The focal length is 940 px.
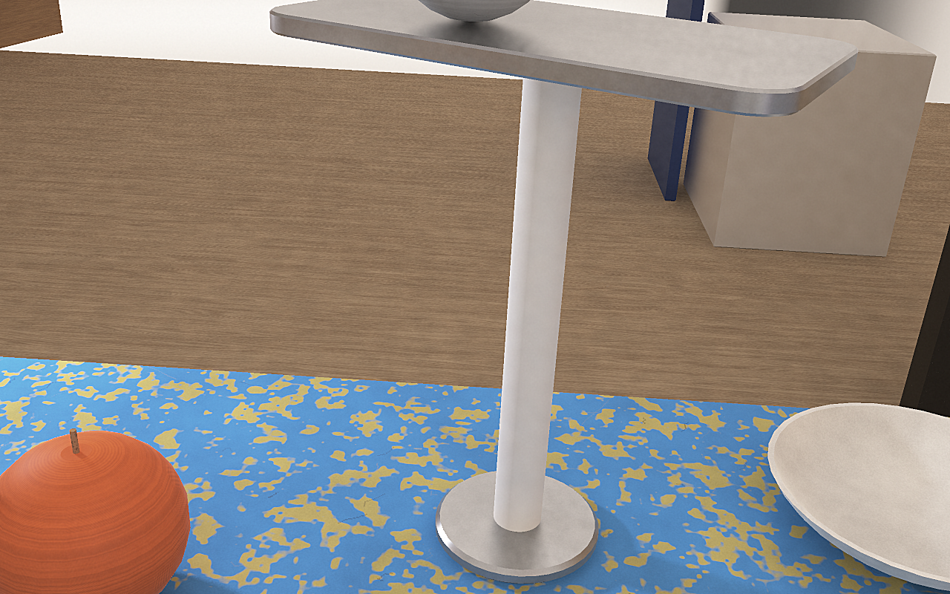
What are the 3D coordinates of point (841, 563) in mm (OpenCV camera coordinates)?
(171, 125, 439)

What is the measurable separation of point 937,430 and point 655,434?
15.0 cm

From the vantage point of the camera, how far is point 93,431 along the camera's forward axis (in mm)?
389

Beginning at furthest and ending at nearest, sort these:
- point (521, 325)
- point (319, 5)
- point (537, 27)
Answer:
1. point (521, 325)
2. point (319, 5)
3. point (537, 27)

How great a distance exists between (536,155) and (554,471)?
199mm

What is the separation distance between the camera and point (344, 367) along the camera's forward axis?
2017mm

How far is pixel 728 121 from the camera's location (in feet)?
8.733

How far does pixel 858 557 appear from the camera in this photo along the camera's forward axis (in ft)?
1.359

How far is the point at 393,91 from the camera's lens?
4.330 m

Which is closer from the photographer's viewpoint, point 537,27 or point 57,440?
point 537,27

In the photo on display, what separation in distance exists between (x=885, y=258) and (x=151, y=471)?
2719 mm

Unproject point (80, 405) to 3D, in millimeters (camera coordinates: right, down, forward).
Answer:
(-223, 61, 531)

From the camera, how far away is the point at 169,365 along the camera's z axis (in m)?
1.992

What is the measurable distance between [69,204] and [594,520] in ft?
8.945

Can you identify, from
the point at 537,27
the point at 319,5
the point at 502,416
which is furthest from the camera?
the point at 502,416

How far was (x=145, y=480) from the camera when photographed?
36.8 centimetres

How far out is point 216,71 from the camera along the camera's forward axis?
14.879ft

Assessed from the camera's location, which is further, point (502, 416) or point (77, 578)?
point (502, 416)

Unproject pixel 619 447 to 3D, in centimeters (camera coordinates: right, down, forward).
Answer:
(8.0, 8.3, 51.8)

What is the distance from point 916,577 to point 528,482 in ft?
0.552

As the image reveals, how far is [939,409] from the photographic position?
1.805m

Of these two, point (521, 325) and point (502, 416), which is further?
point (502, 416)

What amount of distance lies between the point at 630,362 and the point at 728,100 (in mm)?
1858
